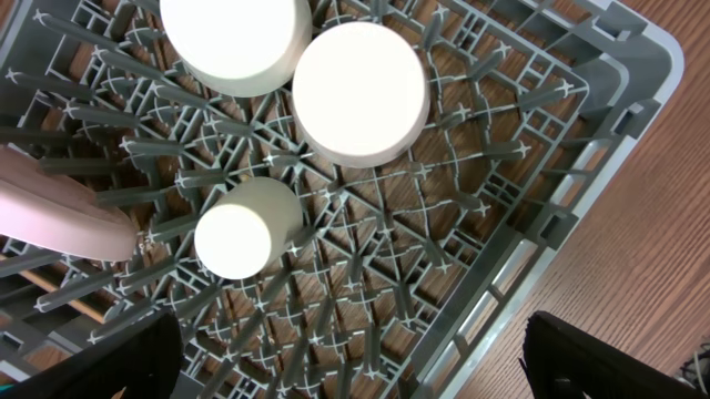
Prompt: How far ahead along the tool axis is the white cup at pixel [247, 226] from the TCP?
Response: 15.3 cm forward.

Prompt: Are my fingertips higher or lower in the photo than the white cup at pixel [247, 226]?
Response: The fingertips are lower in the photo.

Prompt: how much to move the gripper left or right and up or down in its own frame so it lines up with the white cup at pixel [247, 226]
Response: To line the gripper up with the white cup at pixel [247, 226] in its own frame, it should move 7.5 cm left and 5.4 cm down.

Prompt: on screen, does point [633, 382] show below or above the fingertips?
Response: In the image, point [633, 382] is below the fingertips.

